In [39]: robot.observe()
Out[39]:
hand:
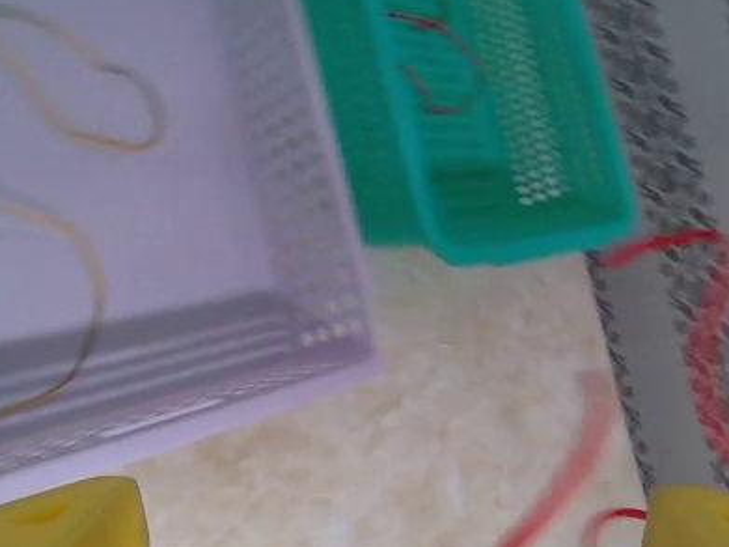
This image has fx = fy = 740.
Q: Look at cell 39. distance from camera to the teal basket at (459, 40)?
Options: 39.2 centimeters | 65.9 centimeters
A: 65.9 centimeters
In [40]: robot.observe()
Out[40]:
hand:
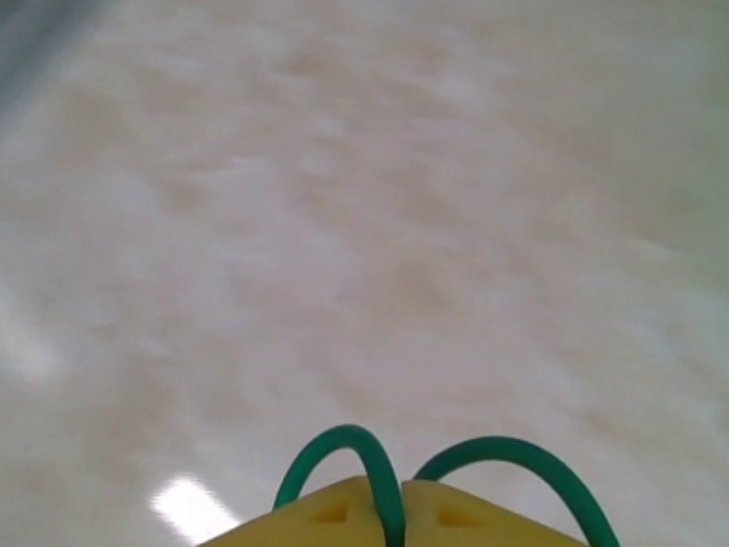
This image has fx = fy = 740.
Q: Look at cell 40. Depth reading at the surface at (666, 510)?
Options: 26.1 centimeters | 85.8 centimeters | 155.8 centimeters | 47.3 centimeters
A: 26.1 centimeters
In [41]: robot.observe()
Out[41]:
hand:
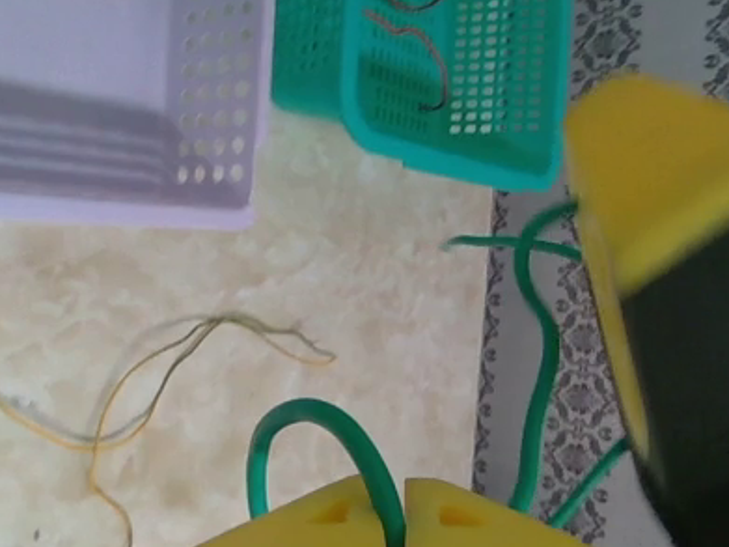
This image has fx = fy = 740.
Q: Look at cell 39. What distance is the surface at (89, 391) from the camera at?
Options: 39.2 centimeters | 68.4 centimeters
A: 39.2 centimeters
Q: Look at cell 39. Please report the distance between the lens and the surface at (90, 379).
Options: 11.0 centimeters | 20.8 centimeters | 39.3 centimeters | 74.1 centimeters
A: 39.3 centimeters
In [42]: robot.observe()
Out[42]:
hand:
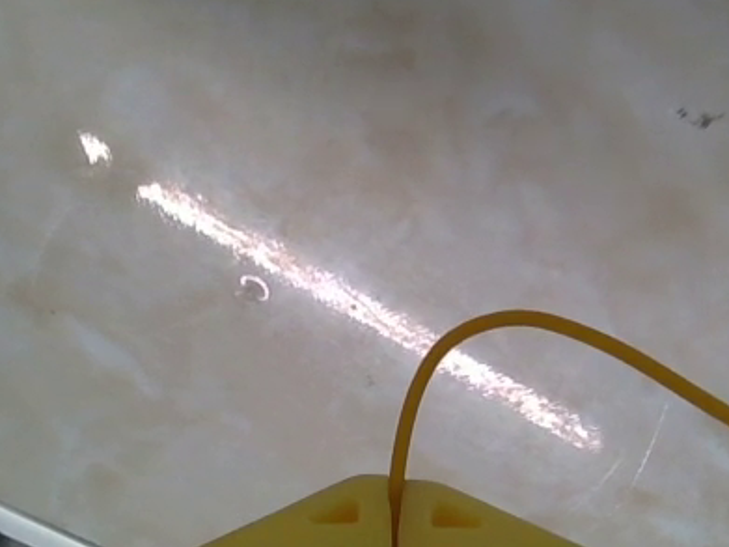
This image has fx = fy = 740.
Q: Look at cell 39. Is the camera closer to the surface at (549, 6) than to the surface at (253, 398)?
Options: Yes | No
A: No
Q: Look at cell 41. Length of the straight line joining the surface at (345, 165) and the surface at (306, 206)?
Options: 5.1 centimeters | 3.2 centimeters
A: 5.1 centimeters
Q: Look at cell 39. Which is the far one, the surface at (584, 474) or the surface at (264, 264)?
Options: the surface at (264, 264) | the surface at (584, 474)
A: the surface at (584, 474)
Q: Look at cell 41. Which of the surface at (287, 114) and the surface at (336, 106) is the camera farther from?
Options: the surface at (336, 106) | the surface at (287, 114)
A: the surface at (287, 114)
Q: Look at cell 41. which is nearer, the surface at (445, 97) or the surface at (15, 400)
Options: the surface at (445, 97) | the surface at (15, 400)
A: the surface at (15, 400)
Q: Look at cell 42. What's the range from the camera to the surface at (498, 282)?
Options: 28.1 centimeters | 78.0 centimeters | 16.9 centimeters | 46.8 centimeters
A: 16.9 centimeters
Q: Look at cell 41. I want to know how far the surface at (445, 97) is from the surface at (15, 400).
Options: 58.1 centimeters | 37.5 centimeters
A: 37.5 centimeters
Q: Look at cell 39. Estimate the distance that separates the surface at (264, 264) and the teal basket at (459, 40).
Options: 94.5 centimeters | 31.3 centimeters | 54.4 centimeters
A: 31.3 centimeters
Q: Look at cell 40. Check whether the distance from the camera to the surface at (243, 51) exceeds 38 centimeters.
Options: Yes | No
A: No
